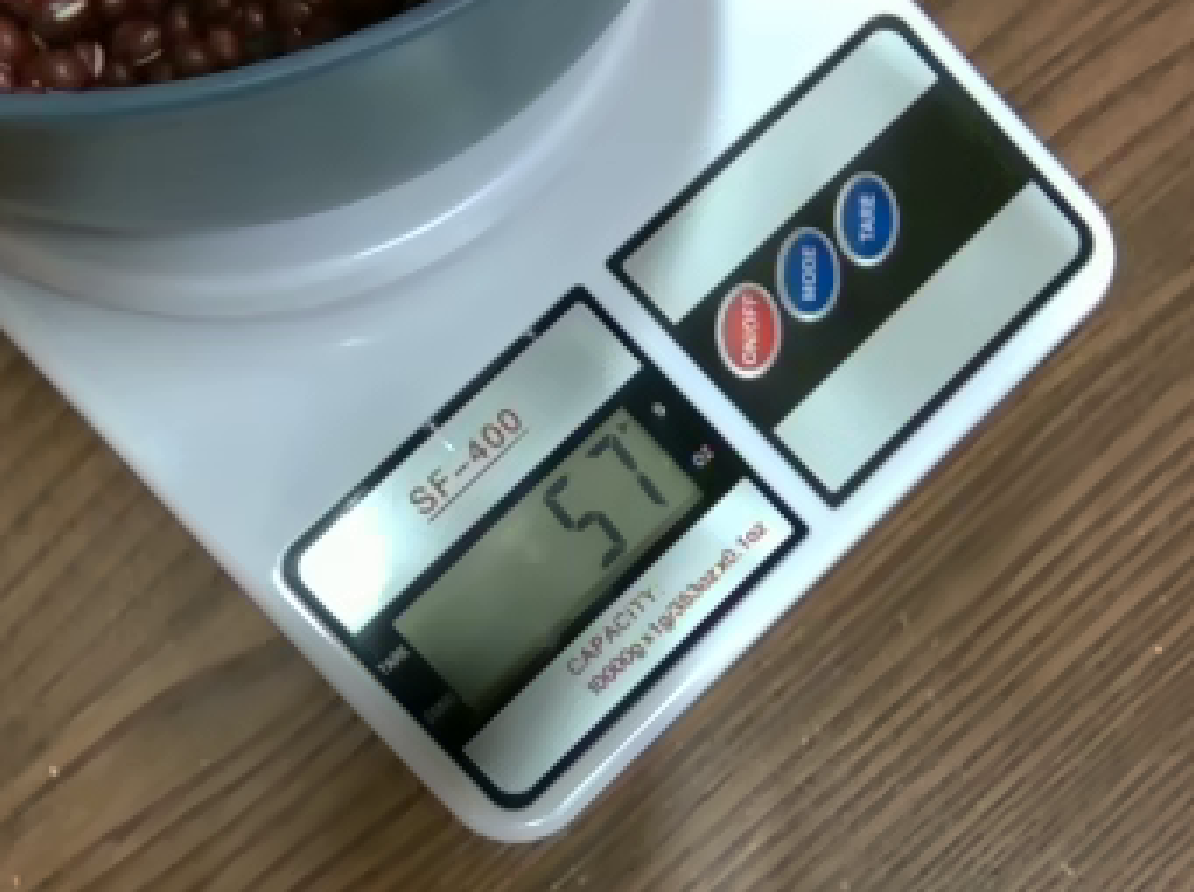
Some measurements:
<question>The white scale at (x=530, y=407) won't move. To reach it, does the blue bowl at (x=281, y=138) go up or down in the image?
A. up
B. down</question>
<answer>B</answer>
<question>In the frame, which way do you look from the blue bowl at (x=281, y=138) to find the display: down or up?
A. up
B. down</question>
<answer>B</answer>
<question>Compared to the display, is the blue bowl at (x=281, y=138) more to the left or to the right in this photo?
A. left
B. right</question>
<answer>A</answer>
